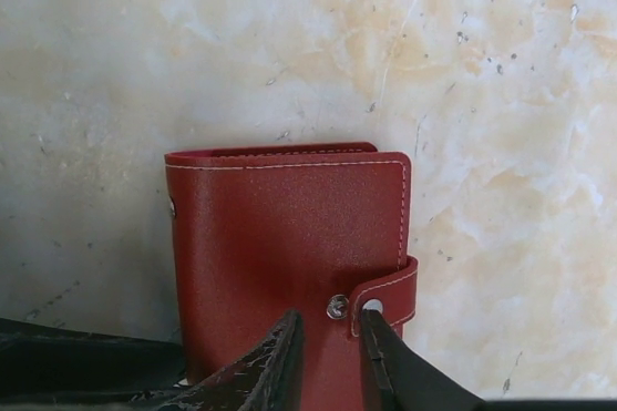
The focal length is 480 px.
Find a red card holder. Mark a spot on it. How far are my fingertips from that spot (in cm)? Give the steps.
Where the fingertips would meet: at (333, 317), depth ≈ 14.9 cm
Red card holder: at (291, 212), depth ≈ 15.0 cm
Forward = object depth − fingertip depth = 15.0 − 14.9 = 0.1 cm
Right of the fingertips ≈ -1.3 cm
Down from the fingertips ≈ -3.3 cm
Distance = √(forward² + right² + down²) = √(0.1² + (-1.3)² + (-3.3)²) = 3.5 cm
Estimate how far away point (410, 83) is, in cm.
17.2
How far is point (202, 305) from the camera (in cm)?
15.1
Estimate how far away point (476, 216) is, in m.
0.20
